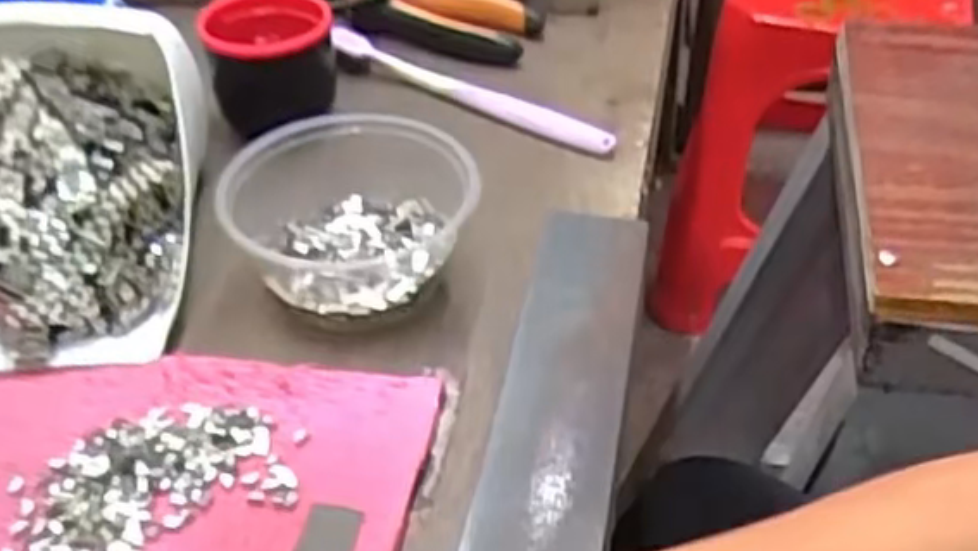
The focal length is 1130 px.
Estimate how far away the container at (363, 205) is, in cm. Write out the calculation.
Edges: (213, 198), (480, 198)
True size: about 11.7 cm
Apparent size = 480 - 213 = 267 px
Distance = focal length * true size / apparent size = 1130 * 11.7 / 267 = 49.5 cm
